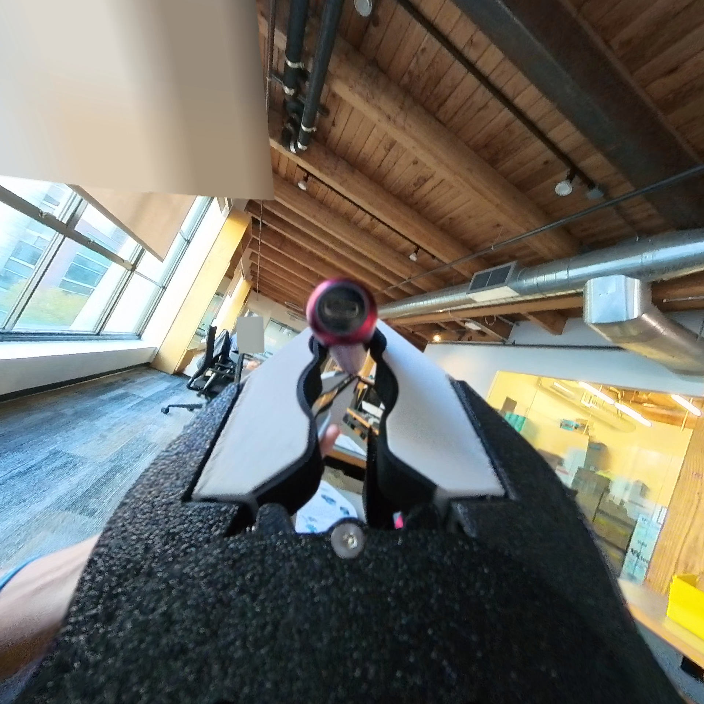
Operator: How far away from the viewer does the surface at column 117, row 276 sit, in metres? Round it. Answer in a sentence.
Robot: Its depth is about 3.1 meters.
Operator: Can you tell how far the surface at column 70, row 450 is from the camera, in metres? Round it. Answer in a sentence.
Robot: I'd estimate 1.7 meters.
Operator: Is the surface at column 540, row 490 farther from the camera than the surface at column 54, row 476, or is it the other way around? Tell me briefly.
Robot: Probably the surface at column 54, row 476.
Operator: Which one is closer up, the surface at column 668, row 329 or the surface at column 242, row 513? Answer in a sentence.
Robot: That's the surface at column 242, row 513.
Operator: distance camera the surface at column 398, row 210
(in metres) Round it. Answer in a sentence.
Robot: The depth is 3.8 meters.
